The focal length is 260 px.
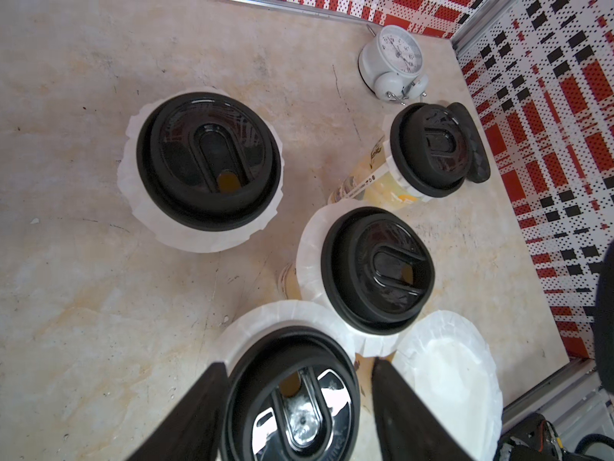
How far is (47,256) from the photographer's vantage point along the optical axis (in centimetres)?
25.9

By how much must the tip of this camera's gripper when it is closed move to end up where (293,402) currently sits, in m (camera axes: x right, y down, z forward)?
(-0.005, 0.040, 0.049)

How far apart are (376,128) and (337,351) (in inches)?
16.10

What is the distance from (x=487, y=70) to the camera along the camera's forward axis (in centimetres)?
65.1

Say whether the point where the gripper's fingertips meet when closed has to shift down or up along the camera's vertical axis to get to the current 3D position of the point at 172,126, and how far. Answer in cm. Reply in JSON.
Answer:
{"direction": "up", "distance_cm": 10.6}

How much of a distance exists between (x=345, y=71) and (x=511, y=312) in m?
0.52

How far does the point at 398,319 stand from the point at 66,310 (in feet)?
1.04

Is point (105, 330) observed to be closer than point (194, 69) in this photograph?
Yes

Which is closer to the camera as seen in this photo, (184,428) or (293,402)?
(184,428)

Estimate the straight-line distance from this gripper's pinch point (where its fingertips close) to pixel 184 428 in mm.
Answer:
42

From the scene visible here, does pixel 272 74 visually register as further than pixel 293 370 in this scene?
Yes

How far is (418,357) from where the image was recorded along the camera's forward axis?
7.61 inches

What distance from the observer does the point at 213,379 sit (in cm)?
8.4

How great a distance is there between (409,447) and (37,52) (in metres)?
0.49

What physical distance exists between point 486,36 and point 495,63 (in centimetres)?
7.0

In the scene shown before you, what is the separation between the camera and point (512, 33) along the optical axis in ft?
1.96

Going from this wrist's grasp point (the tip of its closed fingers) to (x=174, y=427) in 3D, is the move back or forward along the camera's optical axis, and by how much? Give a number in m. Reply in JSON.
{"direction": "back", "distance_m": 0.032}

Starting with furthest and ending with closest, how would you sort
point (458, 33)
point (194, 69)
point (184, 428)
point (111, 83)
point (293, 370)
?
point (458, 33), point (194, 69), point (111, 83), point (293, 370), point (184, 428)

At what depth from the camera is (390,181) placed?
0.859 ft

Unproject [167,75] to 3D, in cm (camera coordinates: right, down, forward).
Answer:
(-19.4, -20.3, 35.1)

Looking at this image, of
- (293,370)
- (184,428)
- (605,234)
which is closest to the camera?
(184,428)

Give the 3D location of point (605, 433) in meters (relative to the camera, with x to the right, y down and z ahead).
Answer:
(0.559, 0.355, 0.508)

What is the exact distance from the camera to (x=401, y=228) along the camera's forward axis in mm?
196

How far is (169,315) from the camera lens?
28.8 centimetres

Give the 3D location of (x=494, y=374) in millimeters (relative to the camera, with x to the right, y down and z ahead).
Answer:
(156, 112, 223)

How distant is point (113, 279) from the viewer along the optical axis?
0.904ft

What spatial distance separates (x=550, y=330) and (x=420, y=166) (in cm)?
53.6
